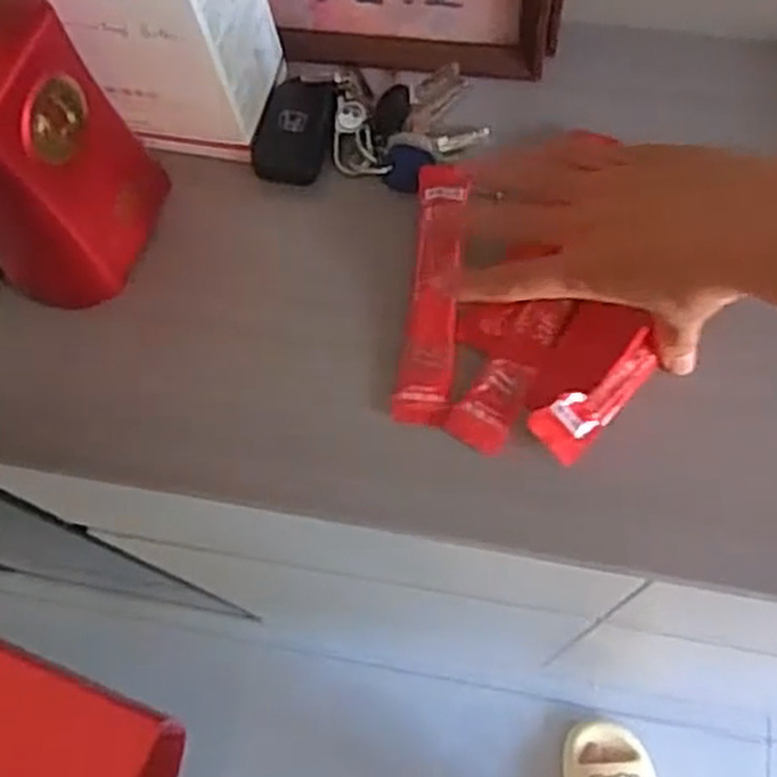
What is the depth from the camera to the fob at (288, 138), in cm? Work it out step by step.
Edges: (294, 78), (294, 187)
True size parallel to the image plane ≈ 6.4 cm
Apparent size = 187 − 78 = 109 px
Focal length ≈ 880 px
Distance = focal length × true size ÷ apparent size = 880 × 6.4 ÷ 109 = 51.7 cm
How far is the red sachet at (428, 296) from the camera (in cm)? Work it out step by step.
Edges: (450, 166), (418, 425)
True size parallel to the image plane ≈ 14.0 cm
Apparent size = √((450 − 418)² + (425 − 166)²) = 261 px
Distance = focal length × true size ÷ apparent size = 880 × 14.0 ÷ 261 = 47.2 cm
